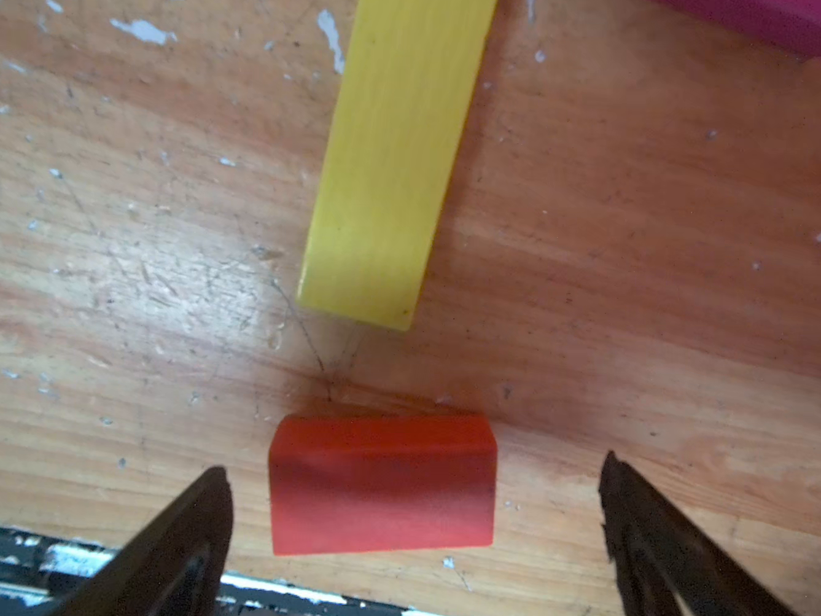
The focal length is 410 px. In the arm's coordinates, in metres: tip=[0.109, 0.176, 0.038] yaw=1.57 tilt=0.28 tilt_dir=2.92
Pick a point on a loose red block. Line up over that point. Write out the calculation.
Loose red block: at (383, 485)
Where the gripper would land: (417, 448)
Error right in the image ≈ -0.009 m
Error up in the image ≈ -0.009 m
Image right, in the arm's axes = (cos(yaw), sin(yaw)) = (cos(1.57), sin(1.57)) = (0.001, 1.000)
Image up, in the arm's axes = (-sin(yaw), cos(yaw)) = (-1.000, 0.001)
Move = error right × image right + error up × image up = -0.009 × (0.001, 1.000) + (-0.009) × (-1.000, 0.001) = (0.009, -0.009) m
Target = tip + move = (0.109, 0.176) + (0.009, -0.009) = (0.118, 0.167) m
Length of the move = √(0.009² + (-0.009)²) = 0.013 m
Lined up before the move (within 0.02 m)? 0.013 < 0.02, so yes
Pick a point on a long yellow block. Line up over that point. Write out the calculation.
Long yellow block: at (401, 116)
Where the gripper would land: (417, 448)
Error right in the image ≈ -0.004 m
Error up in the image ≈ 0.078 m
Image right, in the arm's axes = (cos(yaw), sin(yaw)) = (cos(1.57), sin(1.57)) = (0.001, 1.000)
Image up, in the arm's axes = (-sin(yaw), cos(yaw)) = (-1.000, 0.001)
Move = error right × image right + error up × image up = -0.004 × (0.001, 1.000) + 0.078 × (-1.000, 0.001) = (-0.078, -0.004) m
Target = tip + move = (0.109, 0.176) + (-0.078, -0.004) = (0.031, 0.172) m
Length of the move = √((-0.078)² + (-0.004)²) = 0.078 m
Lined up before the move (within 0.02 m)? 0.078 ≥ 0.02, so no
